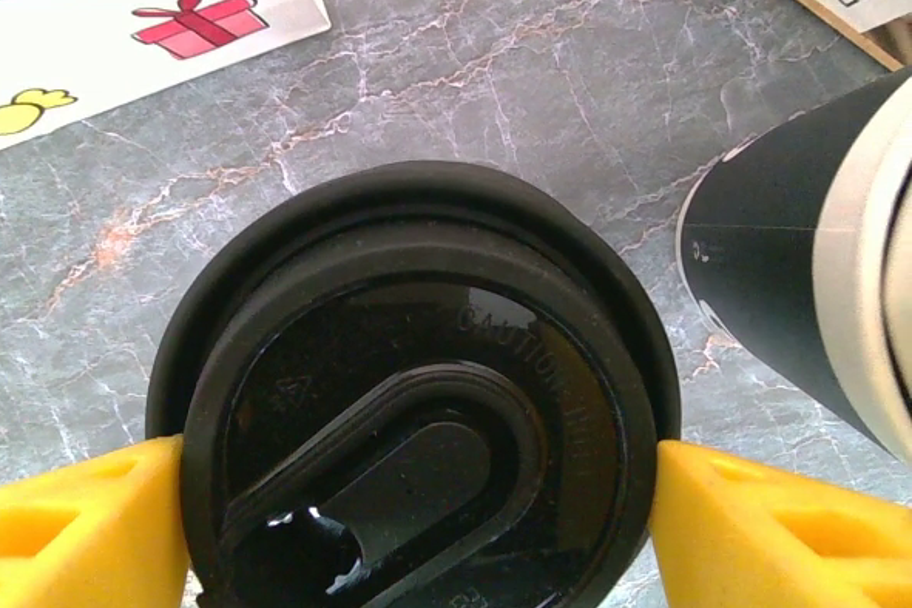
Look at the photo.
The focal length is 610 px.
Operator: With image rows numbered from the top starting at zero, is the row number of the dark white-rimmed cup at (812, 266) larger than that of the round black lid at (418, 389)?
Robot: no
Operator: Suppose the image is mirrored top-to-bottom; is the round black lid at (418, 389) then positioned lower in it than the dark white-rimmed cup at (812, 266)?
Robot: no
Operator: Moving the dark white-rimmed cup at (812, 266) only sideways to close the gap with the round black lid at (418, 389), does it go left or right?
Robot: left
Operator: If the round black lid at (418, 389) tows the dark white-rimmed cup at (812, 266) behind it, which way is the pair heading in the image, left or right?
Robot: left
